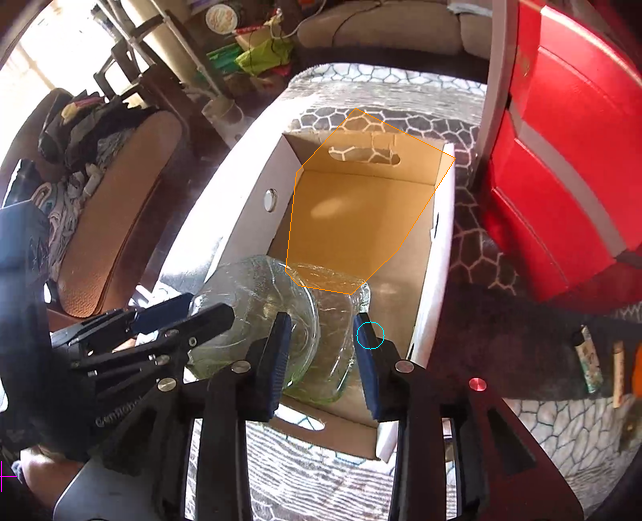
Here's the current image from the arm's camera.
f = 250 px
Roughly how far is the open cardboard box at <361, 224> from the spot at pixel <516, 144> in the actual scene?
165 mm
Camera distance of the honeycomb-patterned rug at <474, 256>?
203 mm
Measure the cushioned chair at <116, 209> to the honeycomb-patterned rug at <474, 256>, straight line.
841 mm
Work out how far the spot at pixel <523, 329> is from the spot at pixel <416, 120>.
286 mm
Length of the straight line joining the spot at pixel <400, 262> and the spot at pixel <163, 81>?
859 mm
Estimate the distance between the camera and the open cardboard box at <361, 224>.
245 mm
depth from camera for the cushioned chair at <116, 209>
548 mm
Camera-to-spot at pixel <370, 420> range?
174 mm
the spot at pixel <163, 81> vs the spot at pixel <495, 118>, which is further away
The spot at pixel <163, 81>
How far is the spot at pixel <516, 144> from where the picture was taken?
116 mm
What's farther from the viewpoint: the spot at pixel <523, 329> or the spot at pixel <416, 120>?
The spot at pixel <416, 120>
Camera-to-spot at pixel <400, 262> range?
220 mm
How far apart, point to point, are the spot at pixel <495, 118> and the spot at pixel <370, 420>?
268 mm
